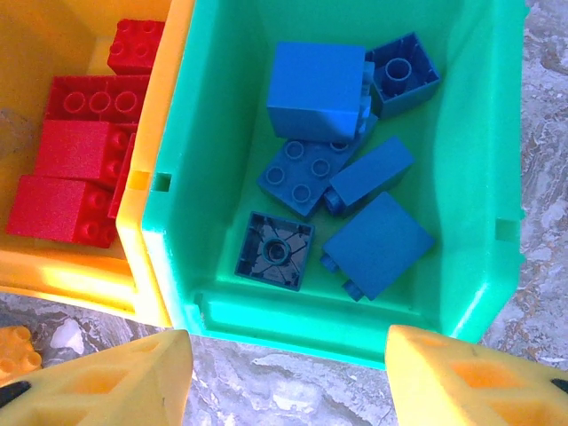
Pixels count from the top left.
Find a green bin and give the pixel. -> x=461, y=177
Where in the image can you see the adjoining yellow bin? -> x=61, y=267
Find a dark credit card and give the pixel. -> Can't see any dark credit card
